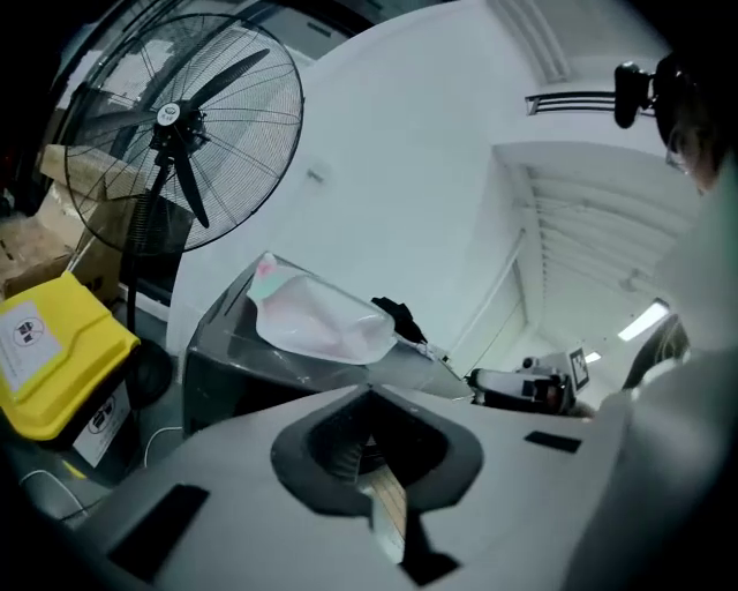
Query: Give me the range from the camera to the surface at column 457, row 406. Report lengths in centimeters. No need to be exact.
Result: I'd estimate 7 cm.
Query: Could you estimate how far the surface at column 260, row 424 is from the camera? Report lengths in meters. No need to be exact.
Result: I'd estimate 0.06 m.
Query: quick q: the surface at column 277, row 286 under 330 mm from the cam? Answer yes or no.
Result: Yes
